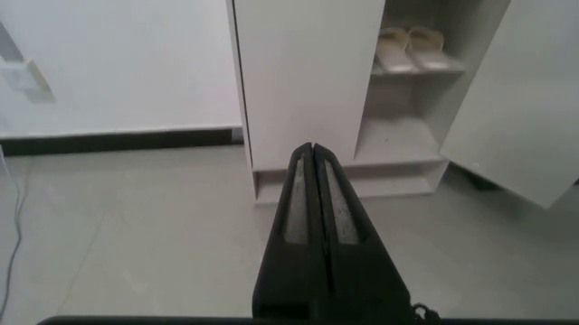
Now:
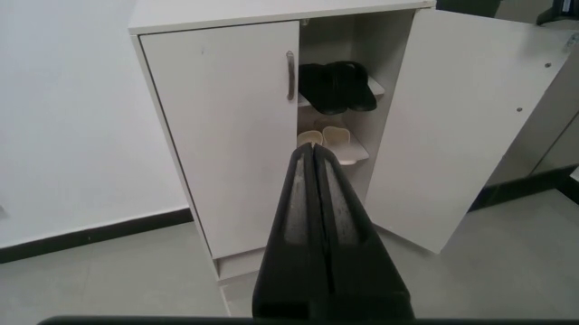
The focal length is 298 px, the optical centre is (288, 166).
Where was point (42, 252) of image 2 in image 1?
[82, 151]
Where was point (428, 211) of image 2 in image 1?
[547, 137]
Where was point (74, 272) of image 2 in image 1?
[108, 174]
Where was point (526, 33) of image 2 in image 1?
out of view
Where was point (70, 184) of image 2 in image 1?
[114, 71]
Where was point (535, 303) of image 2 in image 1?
out of view
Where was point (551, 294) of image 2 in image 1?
out of view
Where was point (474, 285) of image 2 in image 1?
out of view
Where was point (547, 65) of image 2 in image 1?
out of view
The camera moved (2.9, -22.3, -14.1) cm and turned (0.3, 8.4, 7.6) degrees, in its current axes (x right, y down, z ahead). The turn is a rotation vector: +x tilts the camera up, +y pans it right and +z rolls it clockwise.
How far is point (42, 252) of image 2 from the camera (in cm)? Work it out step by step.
Match in image 1: (82, 151)
Lens distortion: small
Corrected for the turn = (82, 151) rotated by (-0.3, -8.4, -7.6) degrees = (10, 185)
Shift in y = 185 − 252 = -67 px
Pixels from centre = 185 − 166 = 19 px
Depth = (focal length × move down − pixels from centre × move ahead) / shift = (298 × (-22.3) − 19 × (-14.1)) / (-67) = (-6645.4 − (-267.9)) / (-67) = -6377.5 / (-67) = 95.2 cm
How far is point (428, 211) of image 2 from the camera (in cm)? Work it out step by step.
Match in image 1: (547, 137)
Lens distortion: small
Corrected for the turn = (547, 137) rotated by (-0.3, -8.4, -7.6) degrees = (473, 114)
Shift in y = 114 − 211 = -97 px
Pixels from centre = 114 − 166 = -52 px
Depth = (focal length × move down − pixels from centre × move ahead) / shift = (298 × (-22.3) − (-52) × (-14.1)) / (-97) = (-6645.4 − 733.2) / (-97) = -7378.6 / (-97) = 76.1 cm
